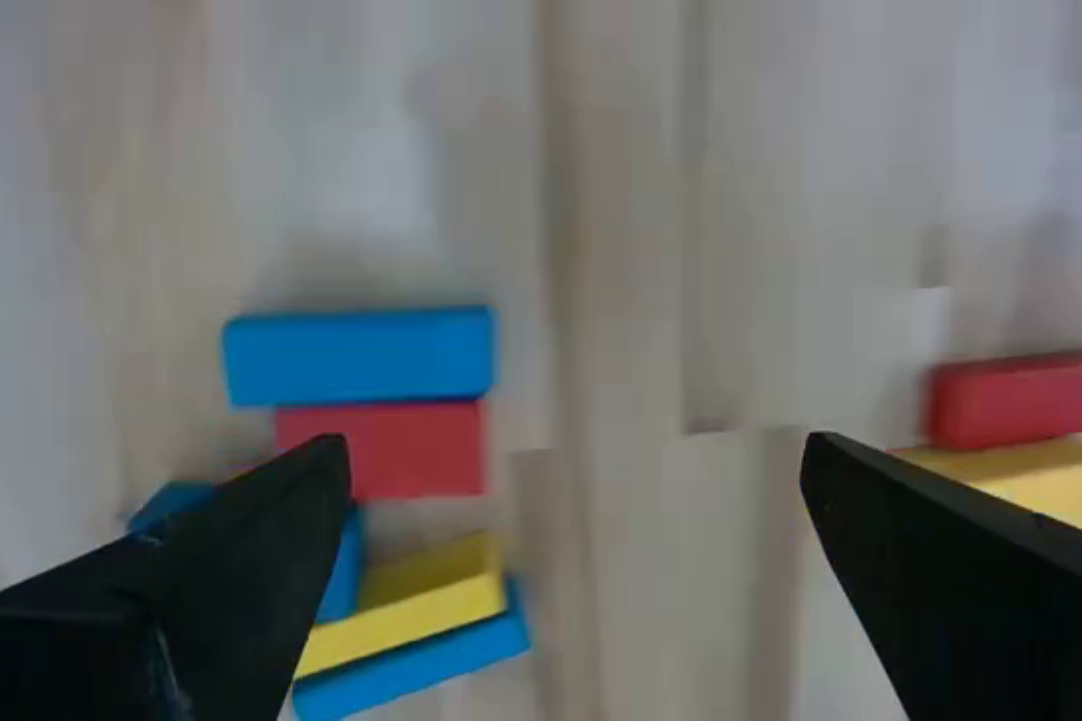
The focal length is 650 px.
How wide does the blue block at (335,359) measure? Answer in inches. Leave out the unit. 1.0
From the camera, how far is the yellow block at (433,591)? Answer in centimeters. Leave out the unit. 19.0
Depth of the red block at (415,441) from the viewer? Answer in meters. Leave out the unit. 0.185
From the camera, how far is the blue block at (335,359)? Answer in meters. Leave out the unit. 0.175
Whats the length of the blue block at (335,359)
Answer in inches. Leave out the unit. 2.8
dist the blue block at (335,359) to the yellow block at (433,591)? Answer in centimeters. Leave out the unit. 7.4
